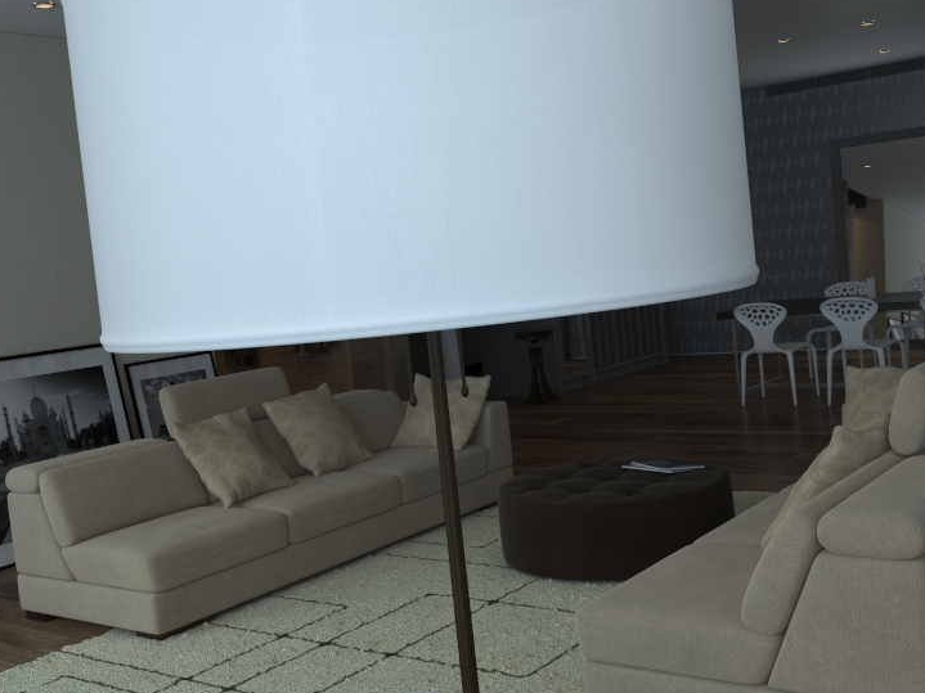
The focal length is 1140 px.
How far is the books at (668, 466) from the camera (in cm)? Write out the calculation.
Endpoints: (627, 464), (703, 469)
Real size ≈ 35.1 cm
Size in the image = √((703 − 627)² + (469 − 464)²) = 76 px
Distance = focal length × real size ÷ size in the image = 1140 × 35.1 ÷ 76 = 526.5 cm
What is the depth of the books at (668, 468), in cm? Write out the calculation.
Endpoints: (621, 466), (704, 469)
Real size ≈ 38.2 cm
Size in the image = √((704 − 621)² + (469 − 466)²) = 83 px
Distance = focal length × real size ÷ size in the image = 1140 × 38.2 ÷ 83 = 524.7 cm
